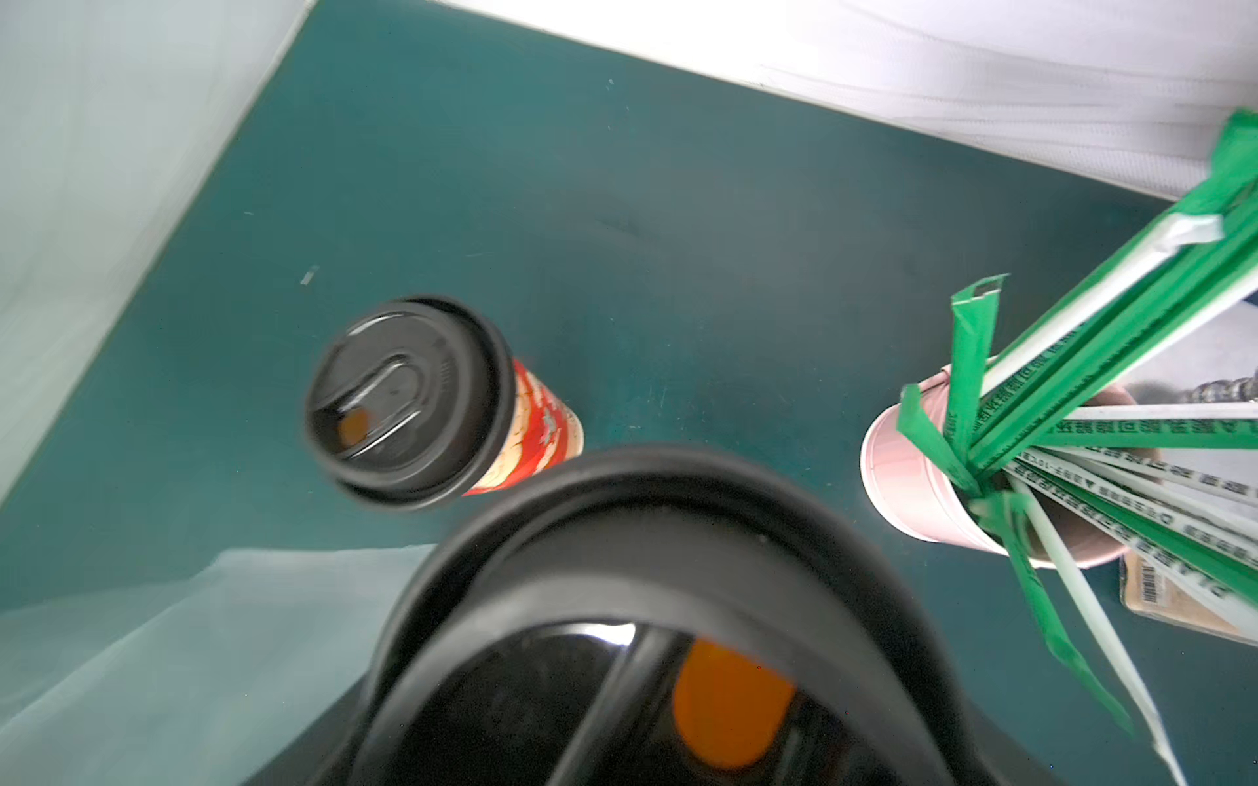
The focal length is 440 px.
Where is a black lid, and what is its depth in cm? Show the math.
Location: (413, 388)
Opposite edges: (329, 349), (495, 456)
Span in the image = √((495 - 329)² + (456 - 349)²) = 197 px
Physical span ≈ 7.8 cm
Depth = focal length × physical span / span in the image = 440 × 7.8 / 197 = 17.4 cm
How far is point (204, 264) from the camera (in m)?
0.431
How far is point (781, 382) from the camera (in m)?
0.343
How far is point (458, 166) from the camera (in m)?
0.422
